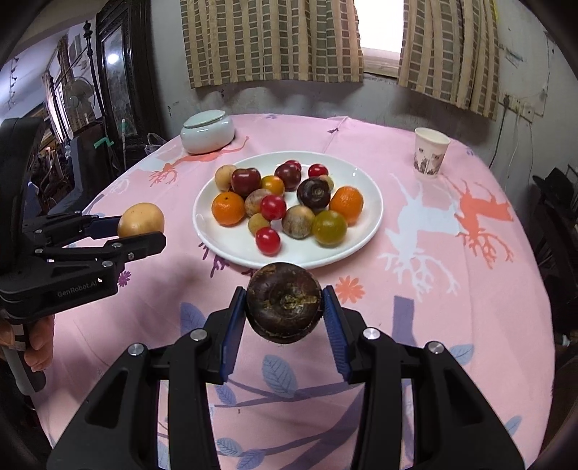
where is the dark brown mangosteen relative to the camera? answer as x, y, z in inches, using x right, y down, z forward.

[0.0, 1.3, 4.2]

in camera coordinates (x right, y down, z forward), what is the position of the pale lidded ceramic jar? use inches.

[-7.2, -9.5, 17.6]

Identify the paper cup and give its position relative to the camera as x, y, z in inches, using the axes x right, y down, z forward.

[10.1, -5.9, 12.4]

